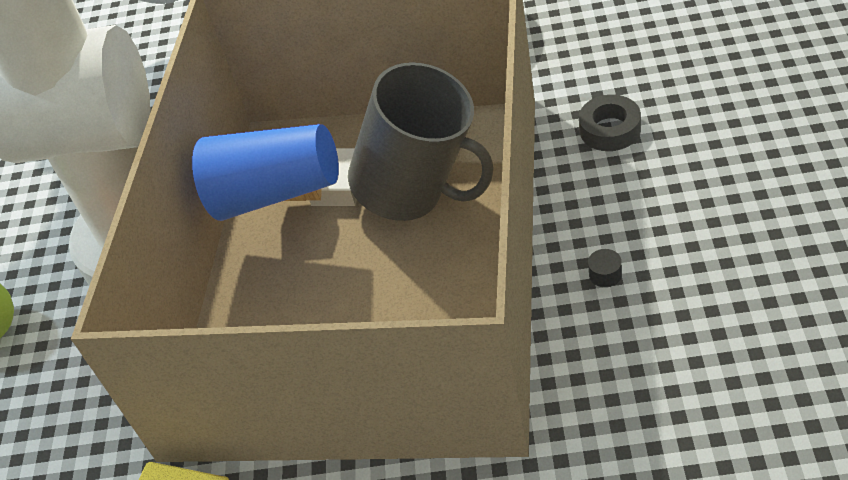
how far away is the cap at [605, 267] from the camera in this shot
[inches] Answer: roughly 35.7 in
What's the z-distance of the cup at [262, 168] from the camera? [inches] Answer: roughly 35.8 in
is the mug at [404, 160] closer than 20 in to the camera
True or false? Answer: false
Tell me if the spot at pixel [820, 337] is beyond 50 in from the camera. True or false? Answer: false
